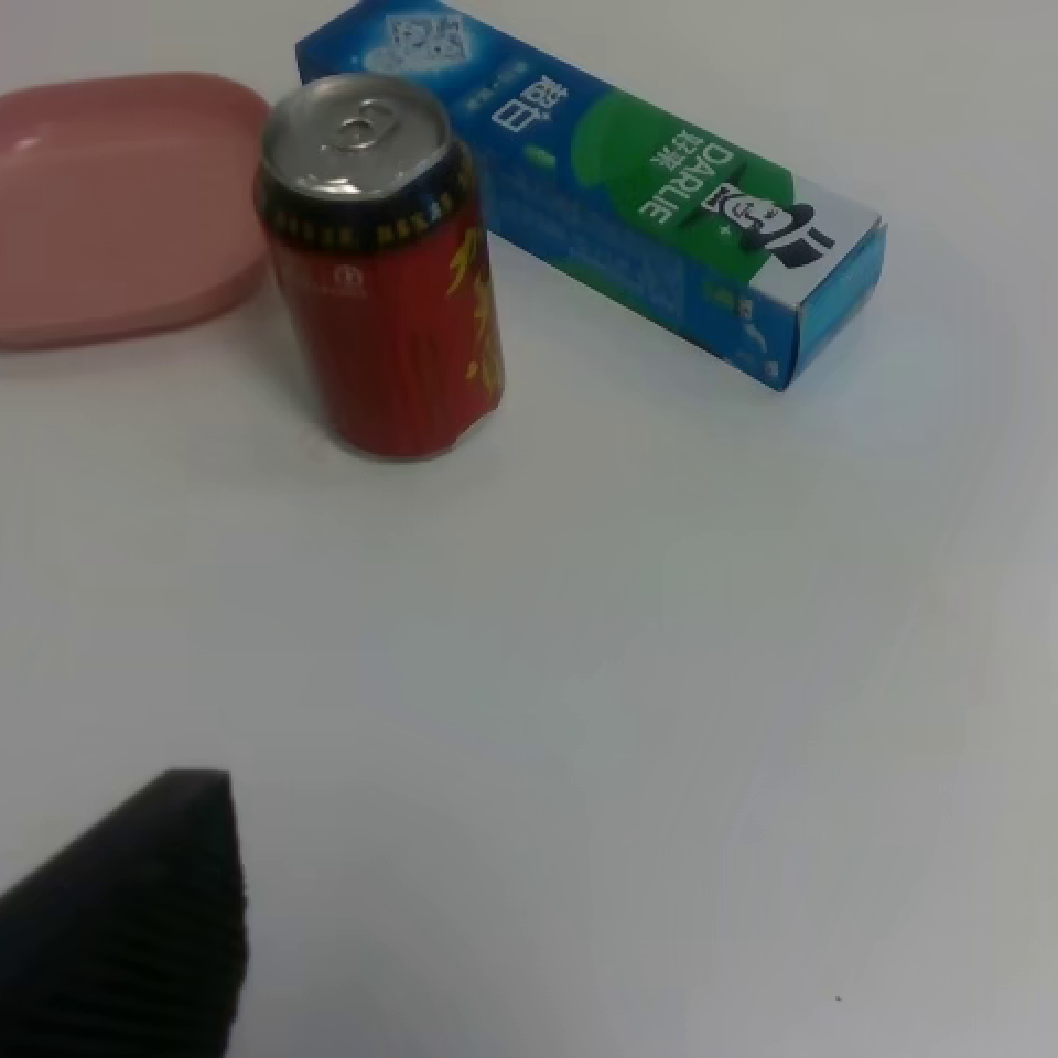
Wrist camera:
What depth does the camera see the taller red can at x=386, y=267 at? It's 39.0 cm away.
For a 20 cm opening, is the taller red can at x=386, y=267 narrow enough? yep
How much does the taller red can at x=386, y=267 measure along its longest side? 12.5 cm.
